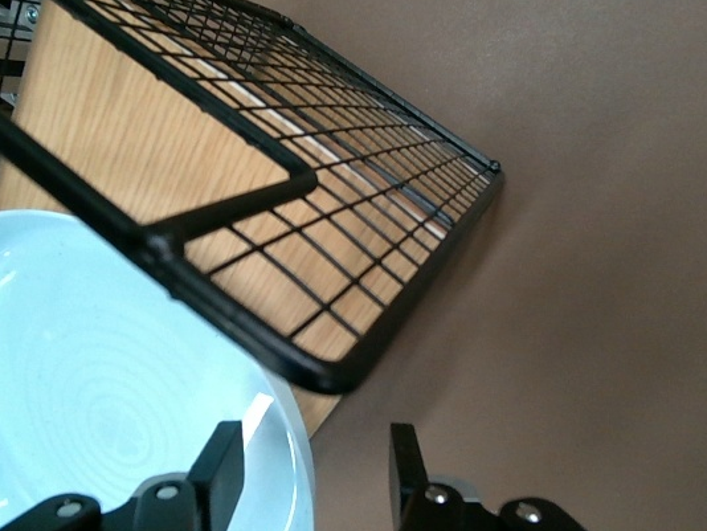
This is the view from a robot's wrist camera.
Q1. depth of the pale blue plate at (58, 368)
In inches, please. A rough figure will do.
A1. 8 inches

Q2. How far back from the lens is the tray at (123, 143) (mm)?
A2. 169 millimetres

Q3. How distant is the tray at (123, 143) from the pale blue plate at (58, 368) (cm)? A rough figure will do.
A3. 10 centimetres

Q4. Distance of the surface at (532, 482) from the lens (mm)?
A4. 334 millimetres

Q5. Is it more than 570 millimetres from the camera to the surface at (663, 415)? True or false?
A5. false

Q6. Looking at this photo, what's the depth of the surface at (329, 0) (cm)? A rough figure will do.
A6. 29 centimetres

